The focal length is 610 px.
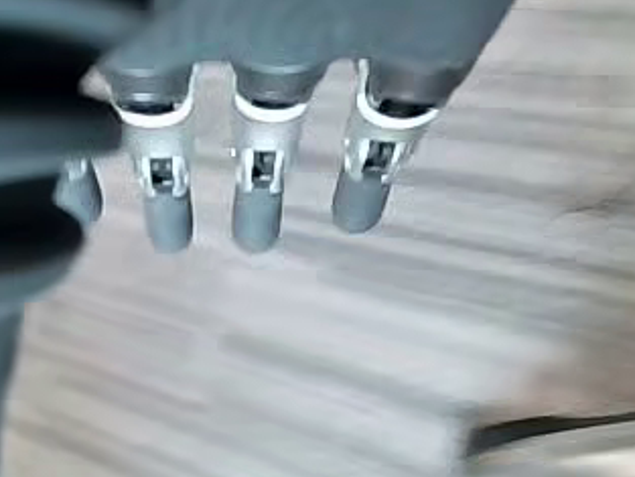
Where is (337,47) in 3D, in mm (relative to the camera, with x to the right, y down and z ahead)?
(2, -27, 97)

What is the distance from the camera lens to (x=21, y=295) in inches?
2.73

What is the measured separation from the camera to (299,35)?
93mm

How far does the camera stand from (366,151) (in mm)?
156

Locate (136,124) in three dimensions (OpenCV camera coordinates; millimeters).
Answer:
(-40, -25, 136)

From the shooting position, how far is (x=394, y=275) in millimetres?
619

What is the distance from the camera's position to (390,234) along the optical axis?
24.75 inches

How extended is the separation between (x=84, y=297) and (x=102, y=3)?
727mm

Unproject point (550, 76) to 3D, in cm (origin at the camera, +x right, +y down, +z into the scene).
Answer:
(18.8, -13.1, 60.2)

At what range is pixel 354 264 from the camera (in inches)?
24.91

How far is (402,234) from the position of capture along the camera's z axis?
623mm

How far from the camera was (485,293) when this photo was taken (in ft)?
1.95

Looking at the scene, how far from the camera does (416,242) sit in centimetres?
61.8

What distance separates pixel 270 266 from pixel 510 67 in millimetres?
276
